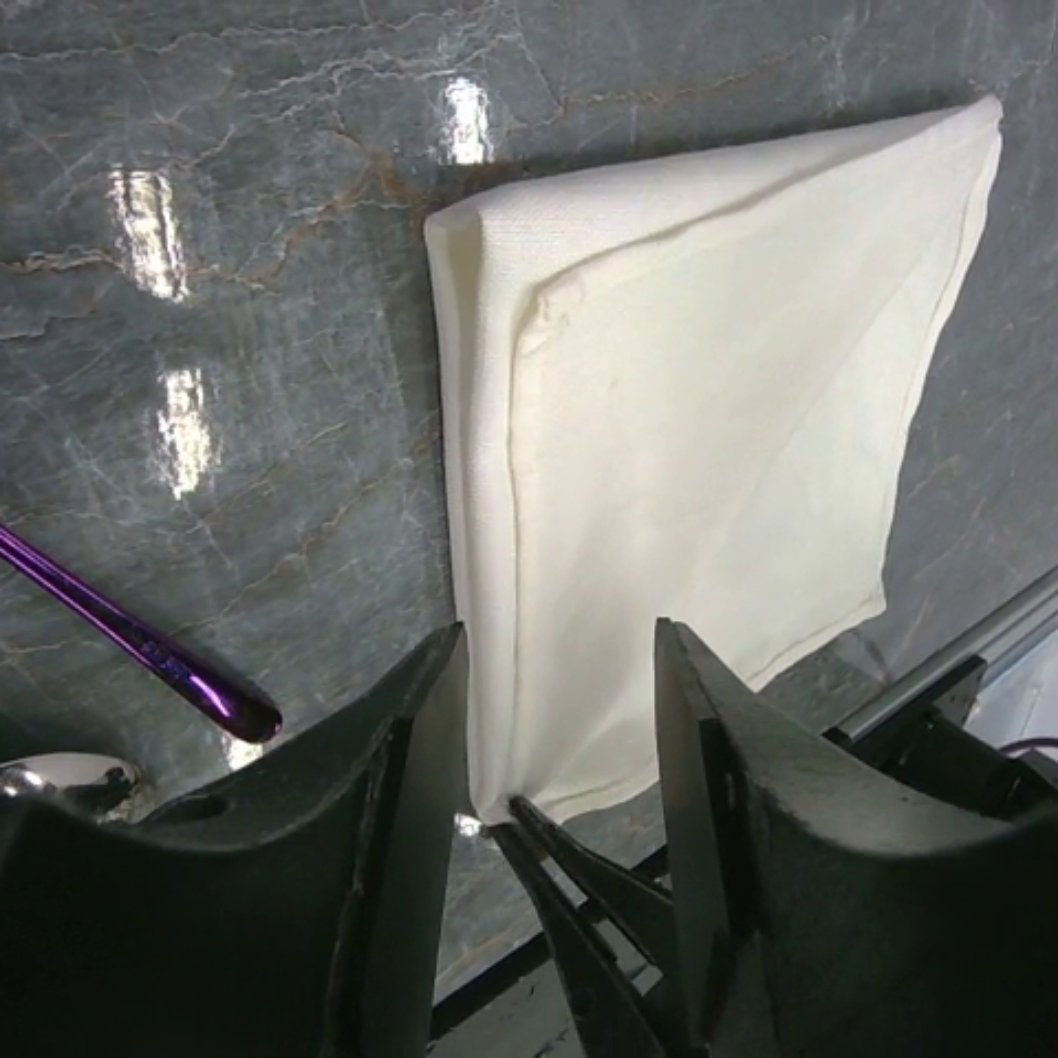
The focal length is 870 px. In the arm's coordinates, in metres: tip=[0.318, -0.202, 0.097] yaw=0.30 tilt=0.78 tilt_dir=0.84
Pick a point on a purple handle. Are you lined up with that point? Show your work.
Purple handle: pixel (225, 699)
Spot straight below the gripper: (320, 474)
Error right in the image ~ -0.034 m
Error up in the image ~ -0.049 m
Image right, in the arm's axes = (cos(yaw), sin(yaw)) = (cos(0.30), sin(0.30)) = (0.955, 0.296)
Image up, in the arm's axes = (-sin(yaw), cos(yaw)) = (-0.296, 0.955)
Move = error right * image right + error up * image up = -0.034 * (0.955, 0.296) + (-0.049) * (-0.296, 0.955) = (-0.018, -0.057) m
Goal = tip + move = (0.318, -0.202) + (-0.018, -0.057) = (0.300, -0.259) m
Distance to move = sqrt((-0.018)**2 + (-0.057)**2) = 0.060 m
Lined up (within 0.02 m)? 0.060 >= 0.02, so no
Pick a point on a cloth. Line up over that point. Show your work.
Cloth: pixel (684, 342)
Spot straight below the gripper: (320, 474)
Error right in the image ~ 0.114 m
Error up in the image ~ 0.013 m
Image right, in the arm's axes = (cos(yaw), sin(yaw)) = (cos(0.30), sin(0.30)) = (0.955, 0.296)
Image up, in the arm's axes = (-sin(yaw), cos(yaw)) = (-0.296, 0.955)
Move = error right * image right + error up * image up = 0.114 * (0.955, 0.296) + 0.013 * (-0.296, 0.955) = (0.105, 0.046) m
Goal = tip + move = (0.318, -0.202) + (0.105, 0.046) = (0.423, -0.156) m
Distance to move = sqrt(0.105**2 + 0.046**2) = 0.115 m
Lined up already (within 0.02 m)? 0.115 >= 0.02, so no
